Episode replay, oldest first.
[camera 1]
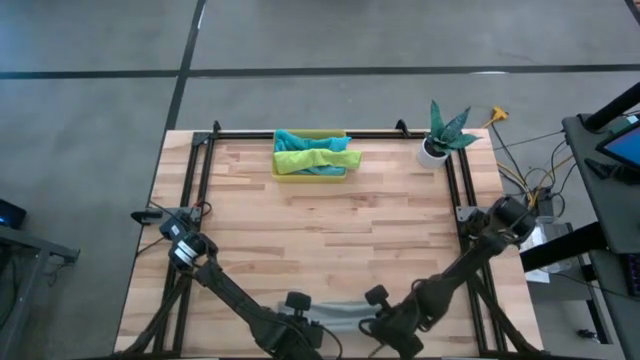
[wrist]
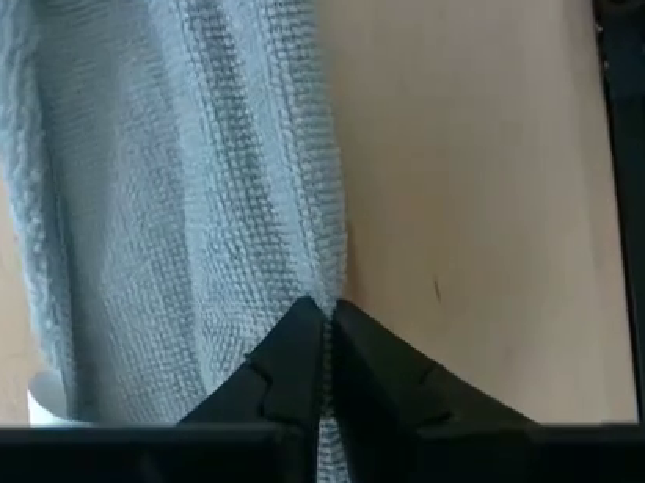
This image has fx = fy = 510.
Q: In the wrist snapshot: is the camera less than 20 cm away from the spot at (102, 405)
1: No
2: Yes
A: 2
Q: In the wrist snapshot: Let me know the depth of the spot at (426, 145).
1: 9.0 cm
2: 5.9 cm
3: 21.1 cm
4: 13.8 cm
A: 4
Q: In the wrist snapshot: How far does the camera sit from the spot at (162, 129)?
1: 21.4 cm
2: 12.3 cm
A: 2
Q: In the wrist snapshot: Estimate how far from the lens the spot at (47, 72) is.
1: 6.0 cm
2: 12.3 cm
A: 2
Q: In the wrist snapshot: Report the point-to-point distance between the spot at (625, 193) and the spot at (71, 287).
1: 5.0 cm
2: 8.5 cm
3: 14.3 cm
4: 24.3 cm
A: 3
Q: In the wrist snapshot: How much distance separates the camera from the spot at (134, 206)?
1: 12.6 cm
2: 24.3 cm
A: 1
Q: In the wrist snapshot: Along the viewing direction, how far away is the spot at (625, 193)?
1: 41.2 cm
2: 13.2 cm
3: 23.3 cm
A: 2
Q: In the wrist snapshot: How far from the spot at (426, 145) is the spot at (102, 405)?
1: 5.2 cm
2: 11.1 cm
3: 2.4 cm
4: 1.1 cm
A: 2
